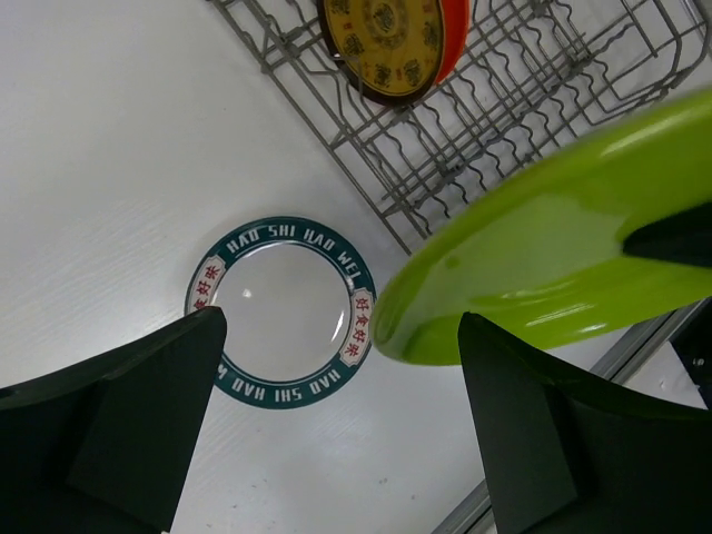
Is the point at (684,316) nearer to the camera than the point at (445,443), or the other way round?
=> the point at (445,443)
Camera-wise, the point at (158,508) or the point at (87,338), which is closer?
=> the point at (158,508)
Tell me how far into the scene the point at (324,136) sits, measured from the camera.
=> about 44.8 centimeters
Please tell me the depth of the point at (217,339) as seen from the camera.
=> about 14.5 centimeters
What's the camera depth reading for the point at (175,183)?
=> about 40.6 centimeters
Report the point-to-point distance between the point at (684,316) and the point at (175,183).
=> about 64.4 centimeters
